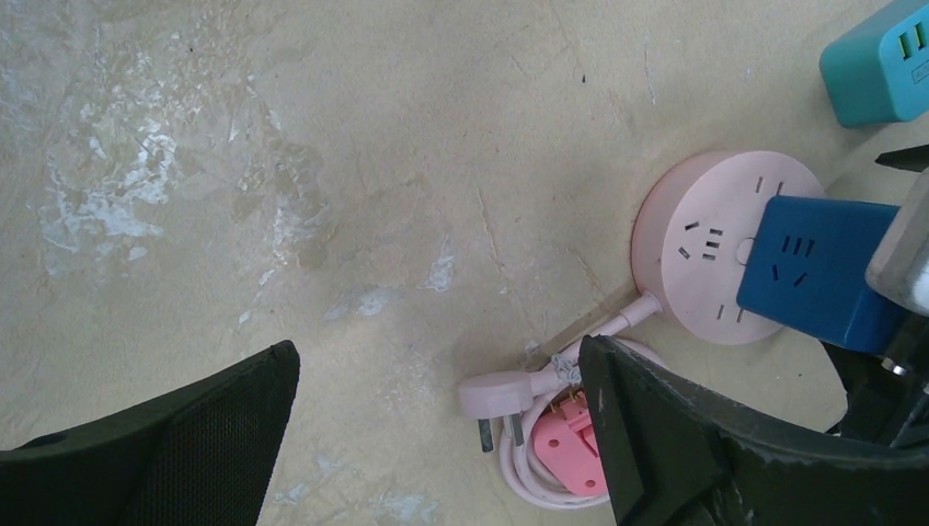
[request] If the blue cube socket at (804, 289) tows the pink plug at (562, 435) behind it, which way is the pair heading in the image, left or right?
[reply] right
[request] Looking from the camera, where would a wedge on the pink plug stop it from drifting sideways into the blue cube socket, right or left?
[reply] right
